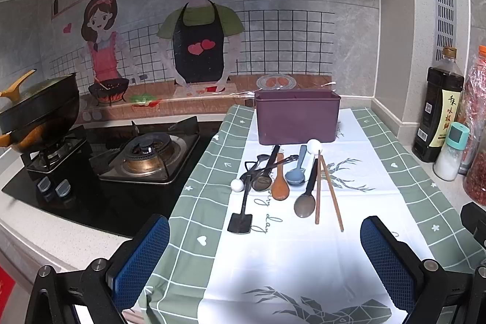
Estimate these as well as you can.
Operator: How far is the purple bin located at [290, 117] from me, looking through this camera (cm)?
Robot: The purple bin located at [290, 117] sits about 48.5 cm away.
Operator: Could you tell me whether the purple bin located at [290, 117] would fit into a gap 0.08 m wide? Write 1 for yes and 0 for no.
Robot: 0
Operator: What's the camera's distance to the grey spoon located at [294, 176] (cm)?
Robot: 40.3 cm.
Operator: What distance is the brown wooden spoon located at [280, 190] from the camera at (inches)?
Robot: Maybe 14.5 in.
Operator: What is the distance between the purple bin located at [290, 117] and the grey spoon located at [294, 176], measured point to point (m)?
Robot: ~0.144 m
